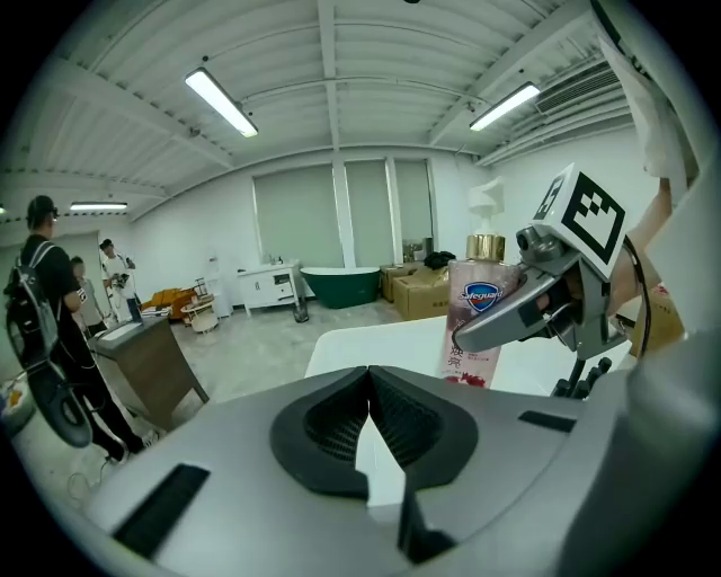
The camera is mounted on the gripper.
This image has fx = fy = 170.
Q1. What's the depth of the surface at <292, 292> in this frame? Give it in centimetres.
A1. ~268.5 centimetres

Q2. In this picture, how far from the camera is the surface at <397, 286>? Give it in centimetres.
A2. ~224.1 centimetres

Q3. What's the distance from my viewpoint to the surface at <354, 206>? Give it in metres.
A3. ~2.998 metres

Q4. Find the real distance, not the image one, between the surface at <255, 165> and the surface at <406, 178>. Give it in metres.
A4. ~2.900 metres

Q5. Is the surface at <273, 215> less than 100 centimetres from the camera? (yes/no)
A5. No

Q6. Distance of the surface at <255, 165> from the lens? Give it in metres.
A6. ~2.451 metres

